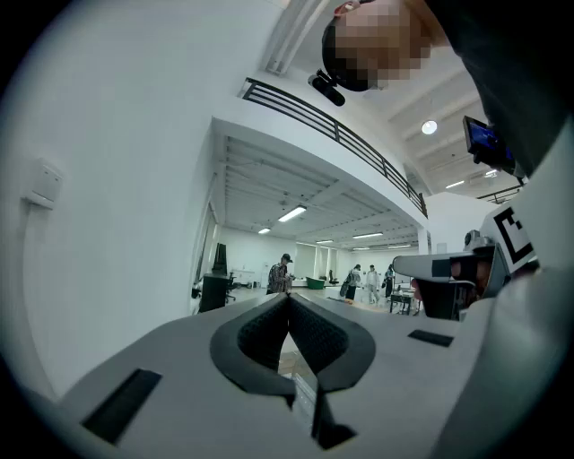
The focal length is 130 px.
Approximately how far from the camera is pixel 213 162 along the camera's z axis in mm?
1589

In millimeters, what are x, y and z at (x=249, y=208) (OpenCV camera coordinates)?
(-1047, -614, 3752)

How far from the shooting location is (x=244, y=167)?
2041mm

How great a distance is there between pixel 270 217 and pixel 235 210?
1.111m

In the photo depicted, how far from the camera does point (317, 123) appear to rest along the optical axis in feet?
5.698

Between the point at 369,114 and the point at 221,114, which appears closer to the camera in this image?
the point at 221,114

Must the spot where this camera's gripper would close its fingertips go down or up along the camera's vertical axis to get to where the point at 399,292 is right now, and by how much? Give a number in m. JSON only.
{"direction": "down", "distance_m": 1.545}

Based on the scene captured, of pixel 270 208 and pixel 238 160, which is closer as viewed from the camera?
pixel 238 160

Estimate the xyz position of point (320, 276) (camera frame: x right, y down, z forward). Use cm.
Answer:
(146.8, 201.6, 557.8)

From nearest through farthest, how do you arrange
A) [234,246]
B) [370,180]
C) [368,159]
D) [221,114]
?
[221,114] → [370,180] → [368,159] → [234,246]

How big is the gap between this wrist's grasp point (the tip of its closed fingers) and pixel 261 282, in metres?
6.217

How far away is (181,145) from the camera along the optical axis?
65.5cm

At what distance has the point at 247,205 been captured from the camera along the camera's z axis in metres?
3.590

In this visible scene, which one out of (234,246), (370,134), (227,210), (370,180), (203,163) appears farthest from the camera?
(234,246)

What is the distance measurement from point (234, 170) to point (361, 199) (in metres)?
2.526

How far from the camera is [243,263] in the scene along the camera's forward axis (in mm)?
5602

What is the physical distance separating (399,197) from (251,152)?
2.812m

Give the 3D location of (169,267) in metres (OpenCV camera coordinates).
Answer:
(-0.990, 0.321, 0.921)

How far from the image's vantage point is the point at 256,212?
3969 mm

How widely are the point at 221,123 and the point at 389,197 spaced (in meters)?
2.643

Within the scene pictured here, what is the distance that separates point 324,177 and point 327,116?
108.0 cm

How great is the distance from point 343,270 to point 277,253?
10.207 ft

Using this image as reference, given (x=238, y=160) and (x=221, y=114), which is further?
(x=238, y=160)

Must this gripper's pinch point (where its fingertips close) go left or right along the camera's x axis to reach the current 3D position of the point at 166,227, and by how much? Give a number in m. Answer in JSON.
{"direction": "left", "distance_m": 0.856}

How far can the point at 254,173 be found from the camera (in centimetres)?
219.4

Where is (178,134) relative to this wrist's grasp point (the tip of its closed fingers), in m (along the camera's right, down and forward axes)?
(-0.636, -0.611, 0.449)

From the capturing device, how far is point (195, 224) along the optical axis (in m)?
1.555
